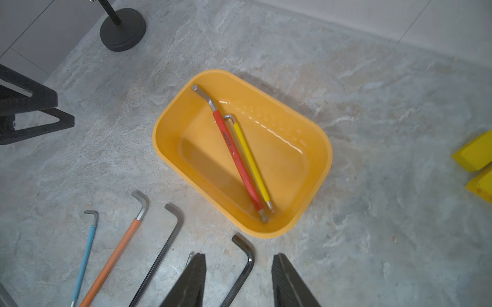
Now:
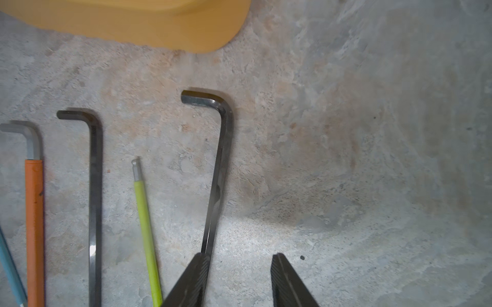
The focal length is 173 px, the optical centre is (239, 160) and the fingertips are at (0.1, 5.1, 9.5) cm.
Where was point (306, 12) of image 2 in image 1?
[309, 231]
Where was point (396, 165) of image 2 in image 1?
out of view
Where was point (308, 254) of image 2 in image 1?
out of view
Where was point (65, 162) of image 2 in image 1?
[152, 229]
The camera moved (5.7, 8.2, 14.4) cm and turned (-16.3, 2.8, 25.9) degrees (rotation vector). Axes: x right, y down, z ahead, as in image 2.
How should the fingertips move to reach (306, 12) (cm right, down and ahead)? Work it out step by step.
Same point in image 1: (309, 231)
Lens distortion: small, but non-square pixels can throw off triangulation
Depth by eye ≈ 13.7 cm
Right of the camera ≈ 5.3 cm
Down from the camera ≈ -11.0 cm
Offset = (right, down, depth) - fingertips = (5.3, -11.0, 13.7) - (0.1, 5.1, 9.5) = (5.2, -16.1, 4.2) cm
Would the fingertips close on that exact spot? no
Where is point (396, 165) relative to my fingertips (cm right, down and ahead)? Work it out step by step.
Same point in image 1: out of view, so can't triangulate
Depth by eye ≈ 13.5 cm
Right of the camera = (x - centre x) * depth / focal length = (396 - 239) * 13.5 / 173 = 12.3 cm
Down from the camera = (y - centre y) * depth / focal length = (165 - 160) * 13.5 / 173 = 0.4 cm
Offset = (right, down, depth) - fingertips = (12.3, 0.4, 13.5) - (0.1, 5.1, 9.5) = (12.2, -4.7, 4.0) cm
Would the fingertips close on that exact spot? no
